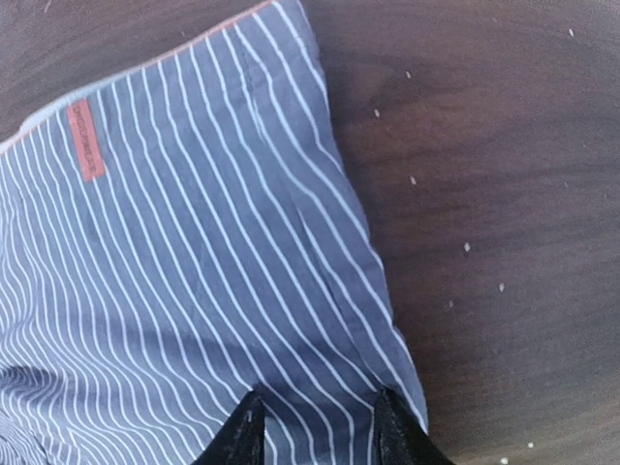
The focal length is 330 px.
| fingertip-to-striped cloth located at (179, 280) distance | 5.8 centimeters. |
